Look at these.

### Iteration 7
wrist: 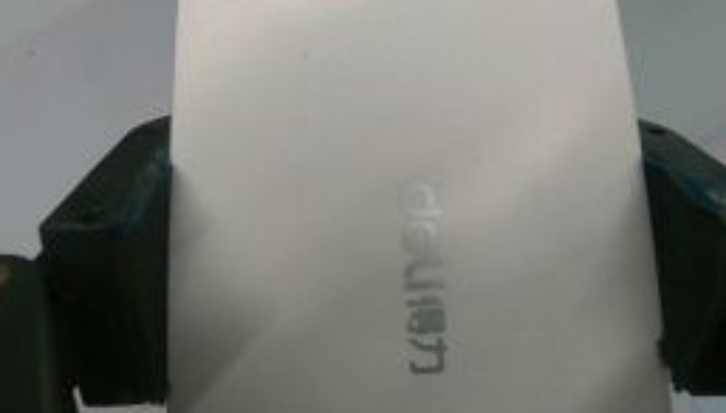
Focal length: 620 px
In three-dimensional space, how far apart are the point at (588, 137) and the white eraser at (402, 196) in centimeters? The white eraser at (402, 196) lies at a distance from the point at (588, 137) of about 3.0 centimeters.
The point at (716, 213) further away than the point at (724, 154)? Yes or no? no

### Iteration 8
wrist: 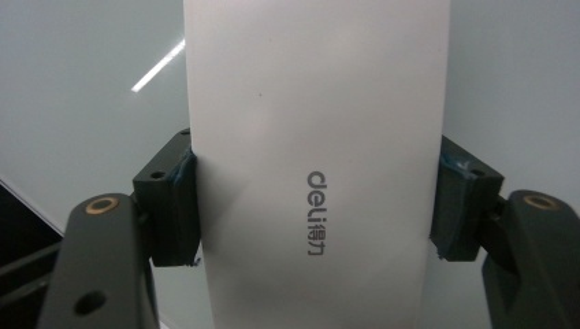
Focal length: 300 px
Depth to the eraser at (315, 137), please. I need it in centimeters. The eraser at (315, 137) sits 8.7 centimeters from the camera.

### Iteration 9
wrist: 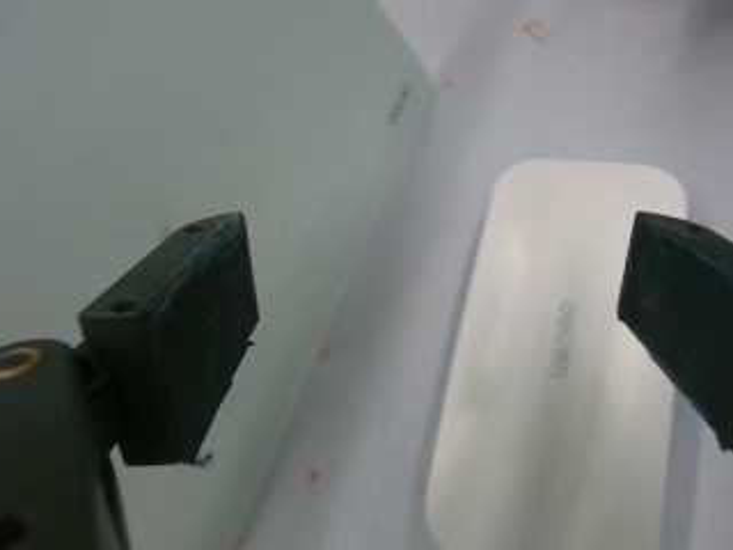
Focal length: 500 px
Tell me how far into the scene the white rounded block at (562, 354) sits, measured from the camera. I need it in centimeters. From the viewpoint of this photo, the white rounded block at (562, 354) is 15.9 centimeters away.
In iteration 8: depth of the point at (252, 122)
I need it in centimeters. The point at (252, 122) lies at roughly 8.7 centimeters from the camera.
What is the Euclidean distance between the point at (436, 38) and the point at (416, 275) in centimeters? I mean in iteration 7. distance from the point at (436, 38) to the point at (416, 275) is roughly 3.7 centimeters
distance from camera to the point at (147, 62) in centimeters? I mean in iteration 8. The distance from the camera to the point at (147, 62) is 21.7 centimeters.
